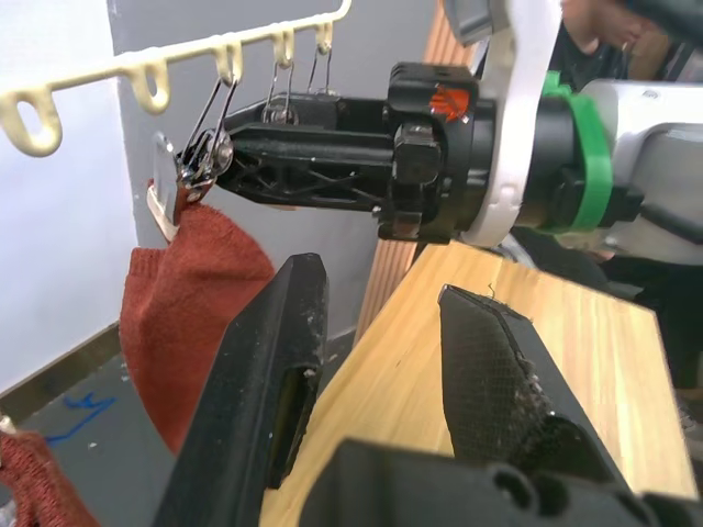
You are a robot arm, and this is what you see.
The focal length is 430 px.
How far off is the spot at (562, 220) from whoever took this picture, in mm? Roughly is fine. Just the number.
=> 139
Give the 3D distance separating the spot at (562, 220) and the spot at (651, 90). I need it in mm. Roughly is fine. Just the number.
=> 51
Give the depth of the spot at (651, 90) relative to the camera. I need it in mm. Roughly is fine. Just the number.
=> 139
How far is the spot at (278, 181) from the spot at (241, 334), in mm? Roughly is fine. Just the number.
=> 76
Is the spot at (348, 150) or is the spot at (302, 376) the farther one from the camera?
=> spot at (348, 150)
